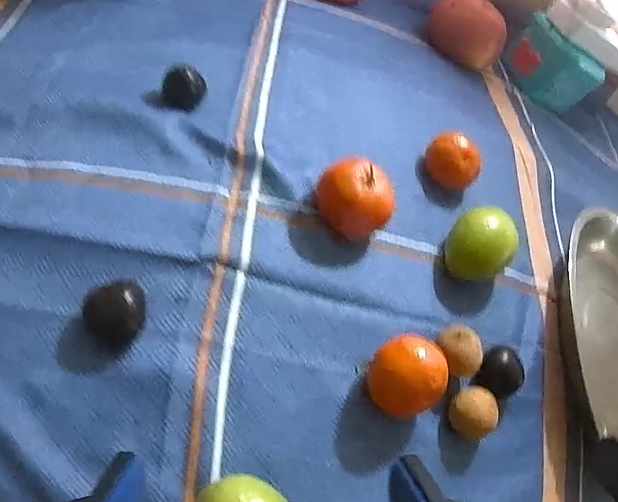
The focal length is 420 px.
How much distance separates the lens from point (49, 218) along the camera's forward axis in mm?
169

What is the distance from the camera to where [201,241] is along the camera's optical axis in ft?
0.615

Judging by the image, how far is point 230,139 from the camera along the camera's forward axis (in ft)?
0.724

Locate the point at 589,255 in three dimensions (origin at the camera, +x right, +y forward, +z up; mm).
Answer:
(234, 294, 10)

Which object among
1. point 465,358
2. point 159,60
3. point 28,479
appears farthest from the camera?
point 159,60

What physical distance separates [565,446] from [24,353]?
11.99 inches

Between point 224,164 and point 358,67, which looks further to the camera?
point 358,67

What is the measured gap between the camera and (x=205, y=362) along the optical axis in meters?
0.164

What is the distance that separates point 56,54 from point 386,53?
241 mm

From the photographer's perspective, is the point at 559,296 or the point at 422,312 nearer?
the point at 422,312

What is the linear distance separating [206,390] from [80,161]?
132 millimetres

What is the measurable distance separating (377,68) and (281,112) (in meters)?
0.103

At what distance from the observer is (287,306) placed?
188 millimetres

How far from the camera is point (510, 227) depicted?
22.2cm

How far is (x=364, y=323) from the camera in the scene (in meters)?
0.197

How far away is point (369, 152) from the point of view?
0.250 meters

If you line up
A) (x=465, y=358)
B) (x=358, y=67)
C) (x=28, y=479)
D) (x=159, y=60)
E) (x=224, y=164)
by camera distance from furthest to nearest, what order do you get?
(x=358, y=67), (x=159, y=60), (x=224, y=164), (x=465, y=358), (x=28, y=479)

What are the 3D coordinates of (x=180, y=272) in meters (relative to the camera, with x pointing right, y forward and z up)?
(-0.056, 0.178, -0.008)

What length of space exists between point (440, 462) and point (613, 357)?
0.206 metres

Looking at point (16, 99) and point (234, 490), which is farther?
point (16, 99)

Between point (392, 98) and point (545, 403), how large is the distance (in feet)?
0.737

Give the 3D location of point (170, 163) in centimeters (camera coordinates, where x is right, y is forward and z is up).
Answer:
(-6.8, 20.1, 4.6)

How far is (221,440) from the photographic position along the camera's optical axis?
151 mm
